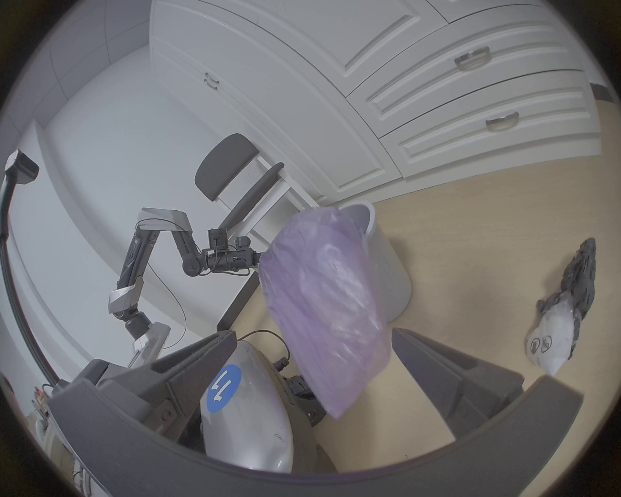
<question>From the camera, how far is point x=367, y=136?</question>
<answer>about 520 mm</answer>
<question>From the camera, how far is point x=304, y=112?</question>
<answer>about 557 mm</answer>
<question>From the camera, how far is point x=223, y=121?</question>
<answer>about 787 mm</answer>
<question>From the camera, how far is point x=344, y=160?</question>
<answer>about 669 mm</answer>
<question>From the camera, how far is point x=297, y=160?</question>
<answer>about 814 mm</answer>
